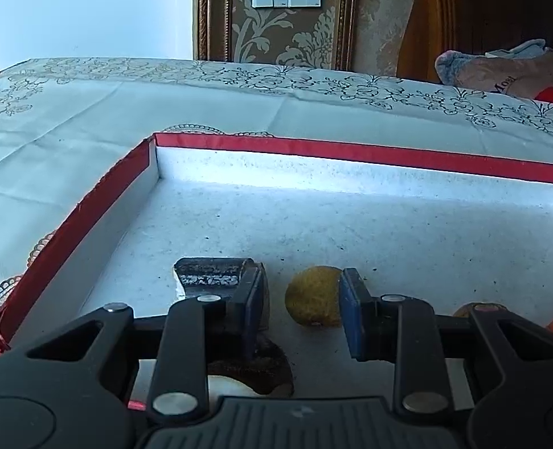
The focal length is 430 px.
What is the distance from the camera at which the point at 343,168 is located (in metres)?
0.28

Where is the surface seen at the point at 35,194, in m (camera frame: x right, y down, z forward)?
(-0.174, -0.017, 0.273)

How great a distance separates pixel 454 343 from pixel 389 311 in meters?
0.02

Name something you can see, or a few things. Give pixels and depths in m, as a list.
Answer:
- red-rimmed white tray (363, 152): 0.275 m
- yellow-brown round fruit (315, 303): 0.186 m

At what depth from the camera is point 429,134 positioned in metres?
0.39

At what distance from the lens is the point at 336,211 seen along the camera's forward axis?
0.27 m

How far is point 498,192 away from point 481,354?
23.0 centimetres

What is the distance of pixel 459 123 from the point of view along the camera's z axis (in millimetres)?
416

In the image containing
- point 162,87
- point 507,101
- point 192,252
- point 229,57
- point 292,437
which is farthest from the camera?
point 229,57

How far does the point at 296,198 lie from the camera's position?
0.28 metres

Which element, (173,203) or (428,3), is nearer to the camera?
(173,203)

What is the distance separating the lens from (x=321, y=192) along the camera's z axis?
284 mm

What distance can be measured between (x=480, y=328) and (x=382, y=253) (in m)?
0.15

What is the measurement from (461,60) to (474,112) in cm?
70.2

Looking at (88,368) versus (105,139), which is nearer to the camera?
(88,368)

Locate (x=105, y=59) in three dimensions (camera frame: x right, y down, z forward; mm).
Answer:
(-271, -250, 592)

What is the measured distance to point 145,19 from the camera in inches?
29.49

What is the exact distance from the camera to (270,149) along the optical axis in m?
0.28
